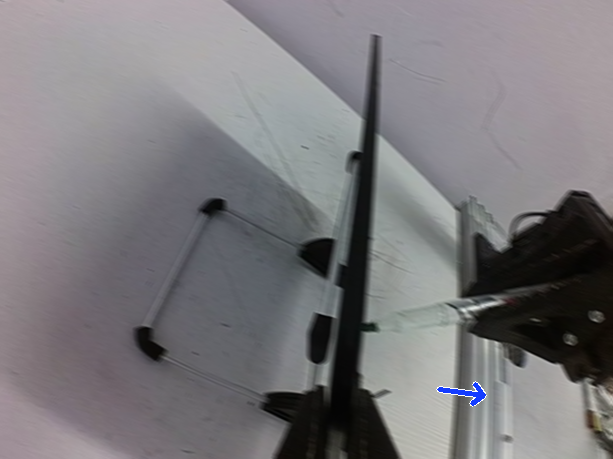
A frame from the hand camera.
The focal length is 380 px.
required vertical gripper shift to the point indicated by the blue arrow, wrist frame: down: 0.30 meters
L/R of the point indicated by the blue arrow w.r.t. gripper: right
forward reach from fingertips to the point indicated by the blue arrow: 0.21 meters
